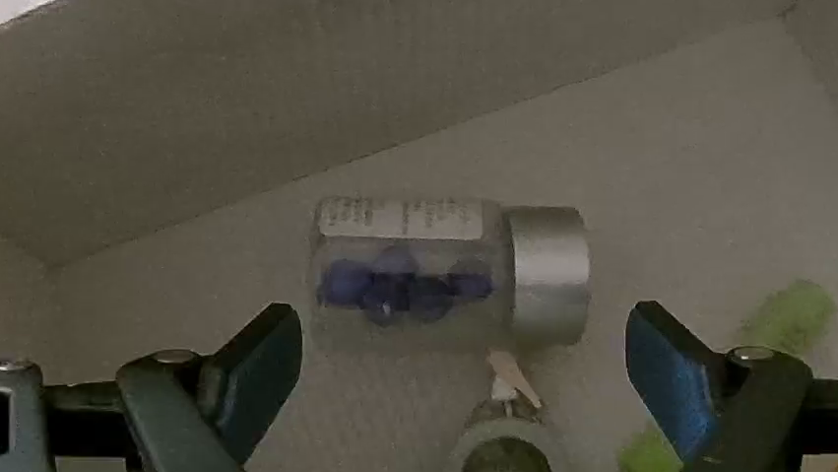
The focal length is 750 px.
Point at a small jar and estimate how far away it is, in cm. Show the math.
Position in the image: (425, 274)
Endpoints: (311, 271), (587, 277)
Size in pixels = sqrt((587 - 311)^2 + (277 - 271)^2) = 276 px
Real size ≈ 7.2 cm
Depth = focal length * real size / size in pixels = 750 * 7.2 / 276 = 19.6 cm
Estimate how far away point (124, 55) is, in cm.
14.4
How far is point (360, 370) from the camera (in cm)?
20.1
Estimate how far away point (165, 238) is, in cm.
21.0
